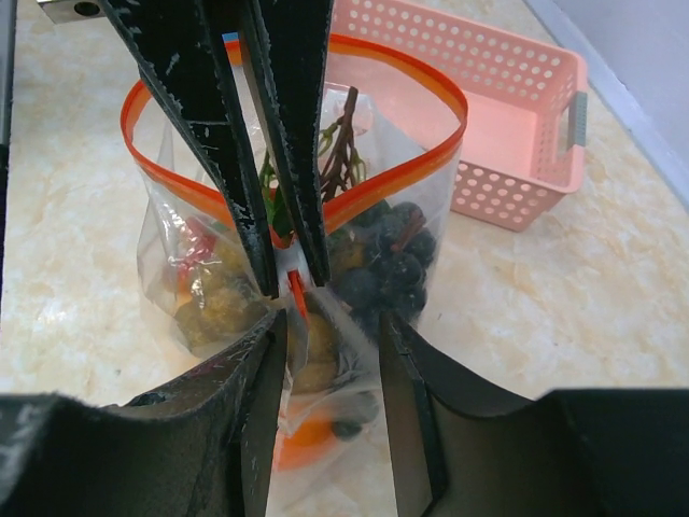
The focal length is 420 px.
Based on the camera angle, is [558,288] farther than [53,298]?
Yes

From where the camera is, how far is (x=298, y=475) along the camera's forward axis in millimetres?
313

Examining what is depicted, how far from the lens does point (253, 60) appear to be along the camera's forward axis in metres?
0.08

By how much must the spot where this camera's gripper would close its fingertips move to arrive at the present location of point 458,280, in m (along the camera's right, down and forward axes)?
(0.113, -0.002, 0.257)

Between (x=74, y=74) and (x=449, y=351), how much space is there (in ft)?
1.66

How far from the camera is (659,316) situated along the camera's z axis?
41.3 cm

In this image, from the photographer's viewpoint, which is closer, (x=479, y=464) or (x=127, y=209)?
(x=479, y=464)

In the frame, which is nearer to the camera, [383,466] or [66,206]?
[383,466]

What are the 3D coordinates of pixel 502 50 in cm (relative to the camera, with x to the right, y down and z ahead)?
(18.1, -24.2, 47.8)

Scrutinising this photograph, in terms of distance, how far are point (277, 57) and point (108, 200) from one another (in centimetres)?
38.9

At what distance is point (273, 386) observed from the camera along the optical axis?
115mm

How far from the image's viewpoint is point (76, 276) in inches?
14.37

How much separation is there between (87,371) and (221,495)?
323mm

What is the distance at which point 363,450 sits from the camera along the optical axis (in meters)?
0.33

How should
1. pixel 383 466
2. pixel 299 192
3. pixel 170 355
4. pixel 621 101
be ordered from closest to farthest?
1. pixel 299 192
2. pixel 383 466
3. pixel 170 355
4. pixel 621 101

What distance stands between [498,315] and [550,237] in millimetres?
116

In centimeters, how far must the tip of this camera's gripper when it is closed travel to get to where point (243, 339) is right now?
4.2

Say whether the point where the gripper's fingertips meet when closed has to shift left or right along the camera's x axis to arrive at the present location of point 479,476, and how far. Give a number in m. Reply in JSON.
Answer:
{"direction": "right", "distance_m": 0.021}

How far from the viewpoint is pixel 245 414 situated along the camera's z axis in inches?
3.21

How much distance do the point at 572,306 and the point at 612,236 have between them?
10.9 cm

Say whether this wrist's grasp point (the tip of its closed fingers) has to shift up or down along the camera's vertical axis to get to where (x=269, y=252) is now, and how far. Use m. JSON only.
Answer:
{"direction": "up", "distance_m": 0.023}

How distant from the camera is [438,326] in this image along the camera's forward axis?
1.249ft

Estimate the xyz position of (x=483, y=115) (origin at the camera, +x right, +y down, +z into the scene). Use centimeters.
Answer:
(17.1, -18.0, 51.5)

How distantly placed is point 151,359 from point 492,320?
29.9cm

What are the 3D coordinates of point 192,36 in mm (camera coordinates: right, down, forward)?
(-27, -40, 74)

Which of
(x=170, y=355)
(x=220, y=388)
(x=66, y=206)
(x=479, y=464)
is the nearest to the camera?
(x=479, y=464)

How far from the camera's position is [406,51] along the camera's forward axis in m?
0.51
